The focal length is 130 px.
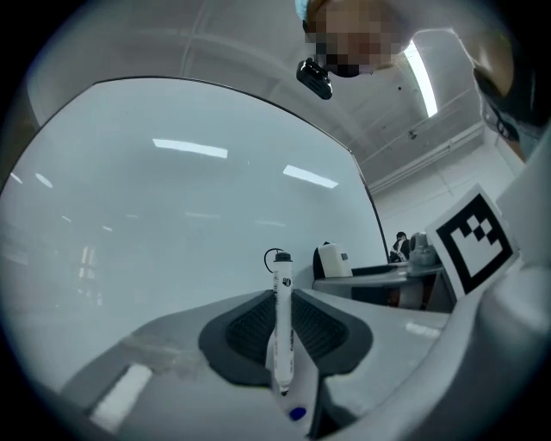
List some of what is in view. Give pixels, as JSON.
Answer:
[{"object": "black cap", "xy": [283, 257]}]

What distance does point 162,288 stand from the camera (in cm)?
9.8
